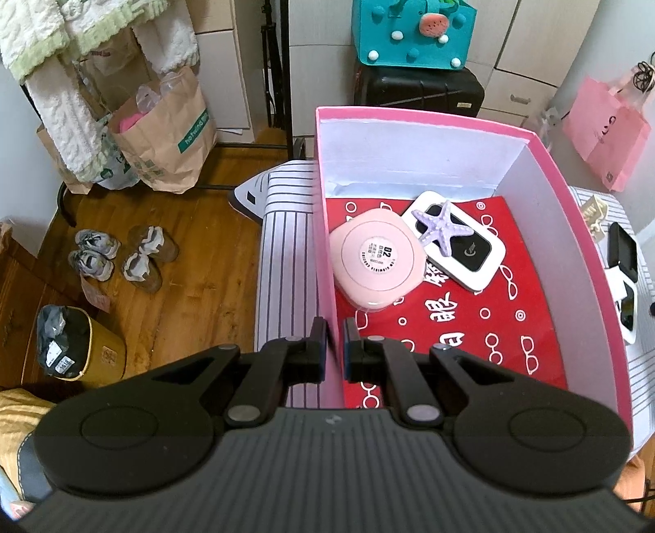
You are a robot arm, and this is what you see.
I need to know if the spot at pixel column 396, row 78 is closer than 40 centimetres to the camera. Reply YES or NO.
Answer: NO
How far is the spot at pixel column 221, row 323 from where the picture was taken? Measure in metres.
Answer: approx. 0.919 metres
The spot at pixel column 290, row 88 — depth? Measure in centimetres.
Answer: approx. 88.3 centimetres
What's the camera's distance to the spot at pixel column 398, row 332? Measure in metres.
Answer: approx. 0.221 metres
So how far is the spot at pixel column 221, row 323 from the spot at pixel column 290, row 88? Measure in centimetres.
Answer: approx. 79.6 centimetres
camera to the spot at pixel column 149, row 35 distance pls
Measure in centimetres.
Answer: approx. 60.8 centimetres
